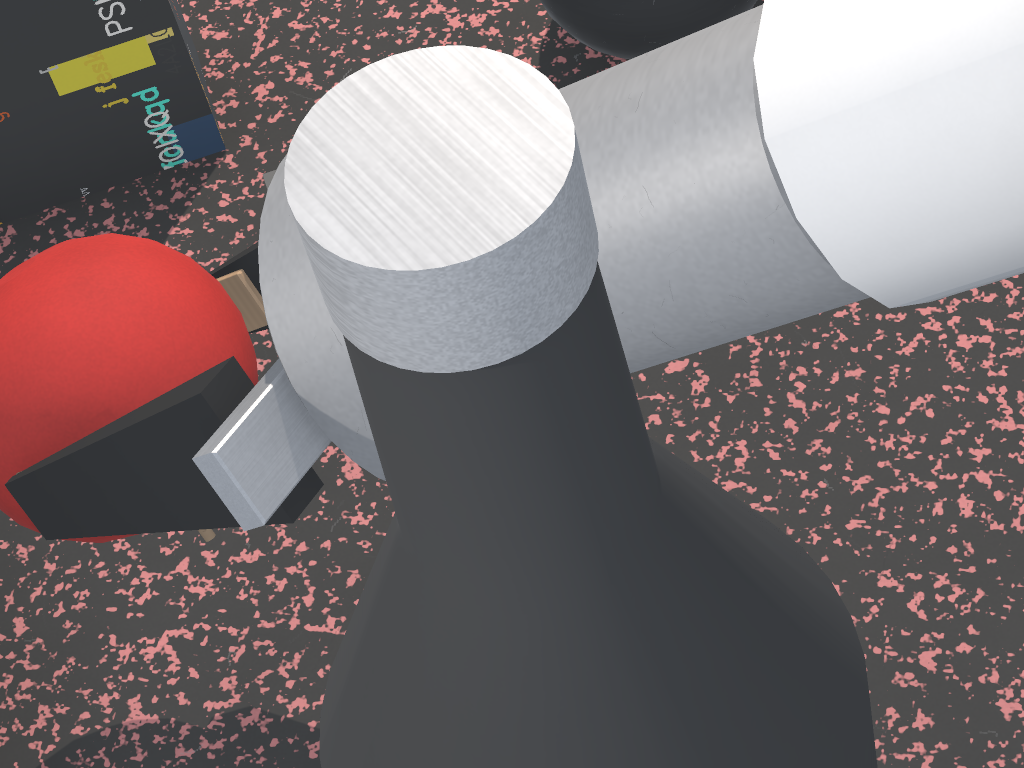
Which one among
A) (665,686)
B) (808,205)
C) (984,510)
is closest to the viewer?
(665,686)

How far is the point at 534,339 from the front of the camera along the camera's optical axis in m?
0.262

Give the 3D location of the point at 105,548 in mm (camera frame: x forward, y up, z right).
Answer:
(610, -39, -97)

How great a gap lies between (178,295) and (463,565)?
0.220 meters

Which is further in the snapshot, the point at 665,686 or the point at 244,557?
the point at 244,557

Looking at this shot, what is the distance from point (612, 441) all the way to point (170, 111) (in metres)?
0.399

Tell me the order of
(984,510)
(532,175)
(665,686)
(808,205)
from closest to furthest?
(532,175)
(665,686)
(808,205)
(984,510)

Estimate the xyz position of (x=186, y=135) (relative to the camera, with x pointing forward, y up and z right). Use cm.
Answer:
(67.2, 6.5, -8.6)

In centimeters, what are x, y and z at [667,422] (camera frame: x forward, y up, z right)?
(60.4, -0.9, 3.7)

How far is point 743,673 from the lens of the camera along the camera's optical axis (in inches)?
12.48

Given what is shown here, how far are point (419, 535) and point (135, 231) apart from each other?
15.28 inches

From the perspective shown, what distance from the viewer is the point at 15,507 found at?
504 mm

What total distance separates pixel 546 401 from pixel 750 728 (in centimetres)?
6.8

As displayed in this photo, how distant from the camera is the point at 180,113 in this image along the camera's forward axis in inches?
26.18

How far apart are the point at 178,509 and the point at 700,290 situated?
0.374 ft

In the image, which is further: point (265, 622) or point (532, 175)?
point (265, 622)

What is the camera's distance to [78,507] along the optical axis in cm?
48.3

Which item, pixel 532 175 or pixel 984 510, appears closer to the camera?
pixel 532 175

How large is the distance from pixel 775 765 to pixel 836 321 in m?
0.300

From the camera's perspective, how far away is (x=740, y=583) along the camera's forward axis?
0.318 metres

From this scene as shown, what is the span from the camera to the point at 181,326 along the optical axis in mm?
498

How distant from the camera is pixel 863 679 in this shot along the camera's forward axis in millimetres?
343

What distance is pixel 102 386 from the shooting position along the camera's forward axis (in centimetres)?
48.9
